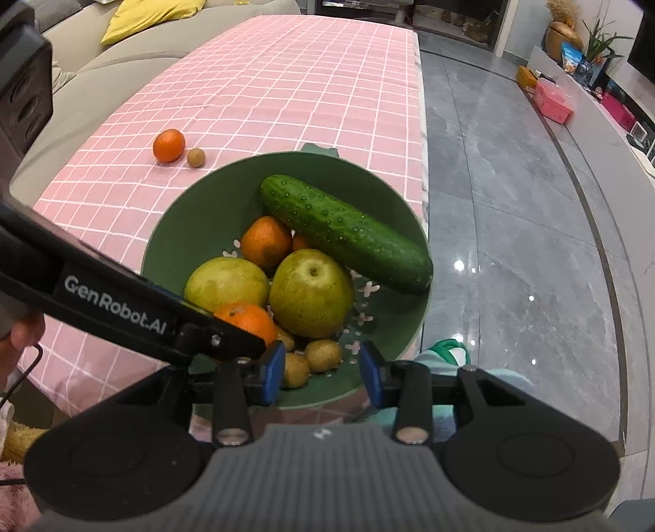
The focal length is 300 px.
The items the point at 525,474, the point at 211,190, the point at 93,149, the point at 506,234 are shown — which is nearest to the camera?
the point at 525,474

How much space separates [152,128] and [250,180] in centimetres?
30.9

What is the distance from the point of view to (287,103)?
42.6 cm

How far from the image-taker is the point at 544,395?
0.59 metres

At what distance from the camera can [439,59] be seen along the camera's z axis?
5.261 ft

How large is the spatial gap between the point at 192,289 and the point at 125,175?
0.27 m

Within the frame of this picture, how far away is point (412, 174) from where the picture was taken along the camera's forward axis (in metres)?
0.35

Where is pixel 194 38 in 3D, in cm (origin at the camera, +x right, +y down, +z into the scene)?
(-40.7, -75.3, 69.3)

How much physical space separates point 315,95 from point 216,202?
12.53 inches

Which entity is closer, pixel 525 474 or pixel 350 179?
pixel 525 474

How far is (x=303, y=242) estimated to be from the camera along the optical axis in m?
0.25

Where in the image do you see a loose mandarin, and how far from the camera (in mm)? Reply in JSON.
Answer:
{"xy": [169, 145], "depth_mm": 328}

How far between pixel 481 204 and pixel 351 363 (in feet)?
2.90

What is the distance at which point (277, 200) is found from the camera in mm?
228

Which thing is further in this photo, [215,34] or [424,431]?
[215,34]

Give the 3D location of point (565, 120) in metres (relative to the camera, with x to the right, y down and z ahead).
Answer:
(1.509, -0.962, 1.269)

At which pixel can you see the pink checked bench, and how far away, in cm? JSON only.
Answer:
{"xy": [266, 90], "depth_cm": 45.1}

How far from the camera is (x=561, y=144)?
117.0 cm

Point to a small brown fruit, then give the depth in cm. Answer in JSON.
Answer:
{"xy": [195, 157], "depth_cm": 33.5}

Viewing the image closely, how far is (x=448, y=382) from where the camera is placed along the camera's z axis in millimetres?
89
